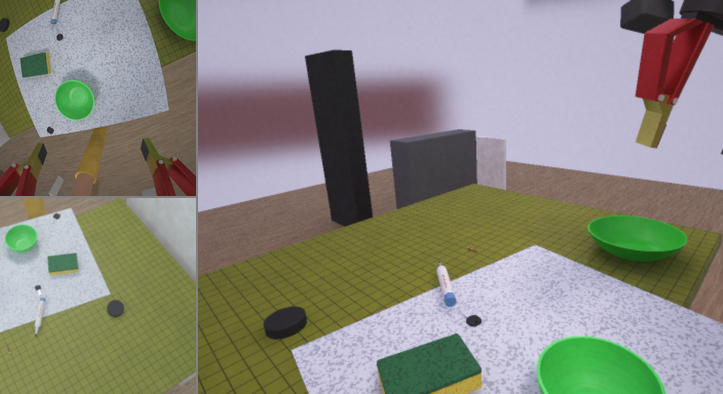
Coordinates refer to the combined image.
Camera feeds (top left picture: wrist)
Could you check if the key at pixel [59, 36] is closer to the camera than 820 millimeters? Yes or no?
Answer:
yes
What's the distance from my viewpoint to the cap at pixel [3, 24] (millimeters)? Use a full sentence.
Answer:
Along the camera's viewing axis, the cap at pixel [3, 24] is 356 millimeters out.
does the camera sit more than 800 millimeters from the point at [189, 155]
Yes or no?
Answer:
yes
Checking: how far is the marker at pixel [55, 11] from my camera right now (millimeters)? Use a full sentence.
Answer:
The depth of the marker at pixel [55, 11] is 320 millimeters.
Please report the distance between the lens and the sponge at pixel [35, 65]. Use millimeters. Use a full sentence.
Answer:
Relative to the camera, the sponge at pixel [35, 65] sits at a depth of 363 millimeters.
distance camera the point at [59, 66]
Use millimeters. Use a full sentence.
Answer:
The point at [59, 66] appears at a camera distance of 380 millimeters.
How far apart are the sponge at pixel [35, 65] and the cap at pixel [3, 24] in real space, point to point (millimeters)? Use a full sentence.
Answer:
The distance of the sponge at pixel [35, 65] from the cap at pixel [3, 24] is about 241 millimeters.
In three-dimensional space, how far apart are the bowl at pixel [74, 100] and the marker at pixel [55, 11] (millimeters)? Use a full sentence.
Answer:
Between the bowl at pixel [74, 100] and the marker at pixel [55, 11], the distance is 278 millimeters.
